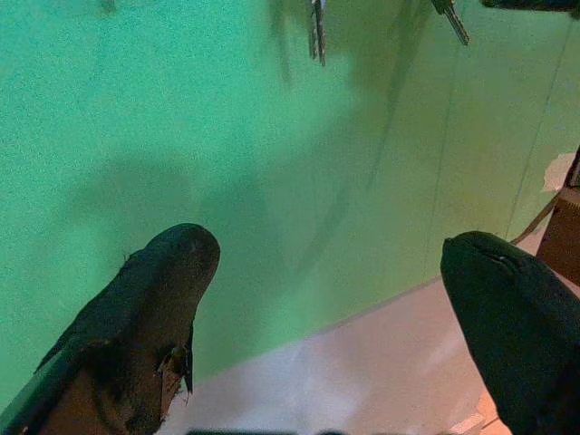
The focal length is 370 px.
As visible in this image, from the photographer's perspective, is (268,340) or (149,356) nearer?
(149,356)

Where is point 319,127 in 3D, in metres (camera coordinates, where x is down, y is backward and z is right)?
(-0.057, -0.237, 0.017)

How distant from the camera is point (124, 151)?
195mm

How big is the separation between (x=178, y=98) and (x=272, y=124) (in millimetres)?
56

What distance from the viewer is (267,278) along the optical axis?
11.35 inches

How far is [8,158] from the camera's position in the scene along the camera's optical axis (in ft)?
0.570

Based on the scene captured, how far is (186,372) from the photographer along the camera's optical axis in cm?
8.2

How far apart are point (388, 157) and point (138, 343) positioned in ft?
0.799

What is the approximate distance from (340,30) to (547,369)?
198mm

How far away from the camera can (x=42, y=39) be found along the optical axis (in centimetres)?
15.6

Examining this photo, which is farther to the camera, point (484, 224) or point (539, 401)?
point (484, 224)

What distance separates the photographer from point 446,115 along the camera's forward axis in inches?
10.94

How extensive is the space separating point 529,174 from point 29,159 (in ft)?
1.387

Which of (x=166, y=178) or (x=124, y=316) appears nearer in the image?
(x=124, y=316)

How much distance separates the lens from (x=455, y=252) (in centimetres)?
9.3

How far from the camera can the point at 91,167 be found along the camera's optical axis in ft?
0.629

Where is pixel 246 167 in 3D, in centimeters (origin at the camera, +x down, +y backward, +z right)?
(-3.1, -23.1, -2.9)

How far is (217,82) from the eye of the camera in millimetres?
196

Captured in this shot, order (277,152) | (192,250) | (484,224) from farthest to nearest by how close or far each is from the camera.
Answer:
(484,224) → (277,152) → (192,250)

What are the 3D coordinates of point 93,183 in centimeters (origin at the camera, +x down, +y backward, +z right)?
(-1.8, -19.6, -10.6)

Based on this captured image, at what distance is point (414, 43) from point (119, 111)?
180mm

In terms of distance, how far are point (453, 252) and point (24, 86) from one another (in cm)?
18.6

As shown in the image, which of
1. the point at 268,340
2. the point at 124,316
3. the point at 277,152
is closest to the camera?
the point at 124,316
